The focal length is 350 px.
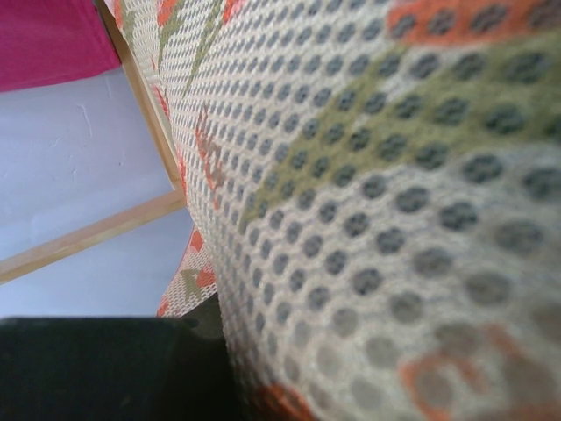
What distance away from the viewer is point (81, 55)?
0.50m

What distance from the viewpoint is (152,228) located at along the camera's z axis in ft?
2.44

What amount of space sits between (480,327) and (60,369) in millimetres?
40

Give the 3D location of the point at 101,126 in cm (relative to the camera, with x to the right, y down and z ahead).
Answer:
(-33.2, -16.2, 63.2)

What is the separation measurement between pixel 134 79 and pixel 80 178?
0.735 ft

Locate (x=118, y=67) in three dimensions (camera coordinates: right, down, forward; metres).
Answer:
(-0.288, -0.260, 0.606)

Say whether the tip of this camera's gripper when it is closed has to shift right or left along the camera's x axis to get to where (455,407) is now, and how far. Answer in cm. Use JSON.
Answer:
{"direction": "right", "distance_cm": 1.7}

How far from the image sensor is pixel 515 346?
3.2 centimetres

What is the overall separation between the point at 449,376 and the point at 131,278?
2.687 feet

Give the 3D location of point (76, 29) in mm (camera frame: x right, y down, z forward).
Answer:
(-265, -240, 441)

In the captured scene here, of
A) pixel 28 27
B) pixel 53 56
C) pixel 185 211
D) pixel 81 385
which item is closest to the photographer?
pixel 81 385

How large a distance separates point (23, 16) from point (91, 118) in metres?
0.25

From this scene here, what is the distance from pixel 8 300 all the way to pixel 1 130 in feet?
1.07

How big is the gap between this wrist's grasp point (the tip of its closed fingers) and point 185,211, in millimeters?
652

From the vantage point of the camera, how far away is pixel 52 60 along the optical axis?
480 mm

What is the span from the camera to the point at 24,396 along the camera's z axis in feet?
0.10

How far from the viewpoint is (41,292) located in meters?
0.69

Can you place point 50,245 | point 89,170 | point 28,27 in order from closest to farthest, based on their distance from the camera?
1. point 28,27
2. point 50,245
3. point 89,170

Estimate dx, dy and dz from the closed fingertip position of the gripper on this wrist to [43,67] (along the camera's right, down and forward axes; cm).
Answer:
(-34.1, -23.0, 34.1)

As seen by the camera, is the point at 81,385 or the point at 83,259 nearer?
the point at 81,385

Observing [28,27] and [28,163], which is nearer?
[28,27]

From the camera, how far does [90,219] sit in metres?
0.69

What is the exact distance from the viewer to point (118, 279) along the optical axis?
0.75 metres

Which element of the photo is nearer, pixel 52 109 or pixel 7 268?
pixel 7 268

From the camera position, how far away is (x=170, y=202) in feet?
1.88

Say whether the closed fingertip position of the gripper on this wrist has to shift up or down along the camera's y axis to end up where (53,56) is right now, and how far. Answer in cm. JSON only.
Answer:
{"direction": "up", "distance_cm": 24.0}

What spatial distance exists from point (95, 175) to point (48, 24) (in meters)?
0.30
